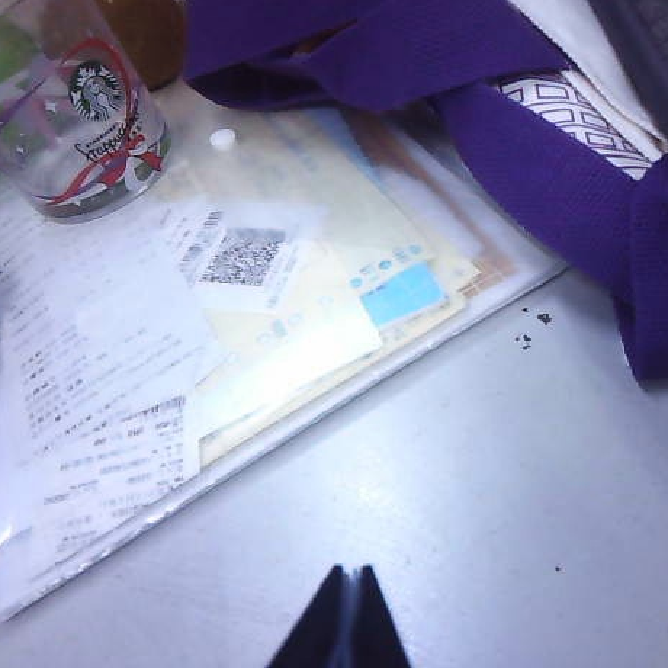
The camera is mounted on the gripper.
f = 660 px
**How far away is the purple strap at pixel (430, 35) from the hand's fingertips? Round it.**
About 0.18 meters.

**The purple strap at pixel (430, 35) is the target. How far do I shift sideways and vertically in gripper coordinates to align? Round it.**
Right: 0.01 meters and up: 0.05 meters.

